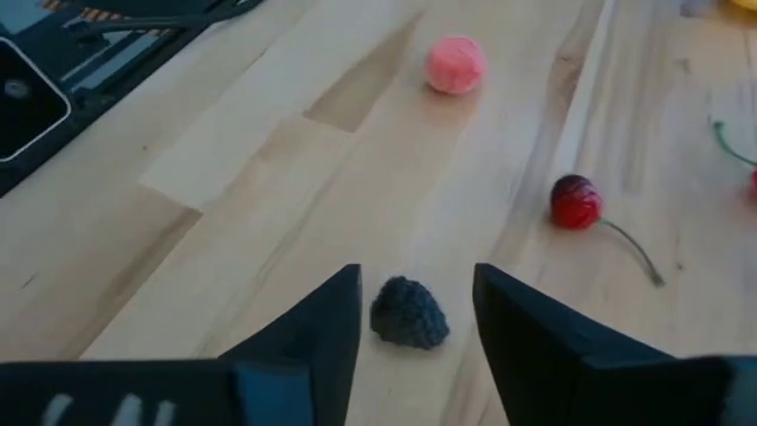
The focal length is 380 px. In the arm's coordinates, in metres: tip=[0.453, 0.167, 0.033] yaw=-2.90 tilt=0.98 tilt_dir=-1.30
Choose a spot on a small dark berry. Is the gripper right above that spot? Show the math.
Small dark berry: pixel (408, 314)
Spot straight below the gripper: (419, 305)
Offset right in the image ~ -0.004 m
Offset up in the image ~ -0.002 m
Image right, in the arm's axes = (cos(yaw), sin(yaw)) = (cos(-2.90), sin(-2.90)) = (-0.971, -0.239)
Image up, in the arm's axes = (-sin(yaw), cos(yaw)) = (0.239, -0.971)
Move = offset right * image right + offset up * image up = -0.004 * (-0.971, -0.239) + (-0.002) * (0.239, -0.971) = (0.003, 0.003) m
Target = tip + move = (0.453, 0.167) + (0.003, 0.003) = (0.456, 0.170) m
Distance to move = sqrt(0.003**2 + 0.003**2) = 0.004 m
Lined up (within 0.02 m)? 0.004 < 0.02, so yes
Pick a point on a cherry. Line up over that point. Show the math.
Cherry: pixel (574, 202)
Spot straight below the gripper: (419, 305)
Offset right in the image ~ 0.063 m
Offset up in the image ~ 0.042 m
Image right, in the arm's axes = (cos(yaw), sin(yaw)) = (cos(-2.90), sin(-2.90)) = (-0.971, -0.239)
Image up, in the arm's axes = (-sin(yaw), cos(yaw)) = (0.239, -0.971)
Move = offset right * image right + offset up * image up = 0.063 * (-0.971, -0.239) + 0.042 * (0.239, -0.971) = (-0.051, -0.056) m
Target = tip + move = (0.453, 0.167) + (-0.051, -0.056) = (0.402, 0.111) m
Distance to move = sqrt((-0.051)**2 + (-0.056)**2) = 0.076 m
Lined up before moving (within 0.02 m)? 0.076 >= 0.02, so no
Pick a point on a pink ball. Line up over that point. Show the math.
Pink ball: pixel (455, 63)
Spot straight below the gripper: (419, 305)
Offset right in the image ~ 0.023 m
Offset up in the image ~ 0.119 m
Image right, in the arm's axes = (cos(yaw), sin(yaw)) = (cos(-2.90), sin(-2.90)) = (-0.971, -0.239)
Image up, in the arm's axes = (-sin(yaw), cos(yaw)) = (0.239, -0.971)
Move = offset right * image right + offset up * image up = 0.023 * (-0.971, -0.239) + 0.119 * (0.239, -0.971) = (0.006, -0.121) m
Target = tip + move = (0.453, 0.167) + (0.006, -0.121) = (0.459, 0.046) m
Distance to move = sqrt(0.006**2 + (-0.121)**2) = 0.121 m
Lined up before moving (within 0.02 m)? 0.121 >= 0.02, so no
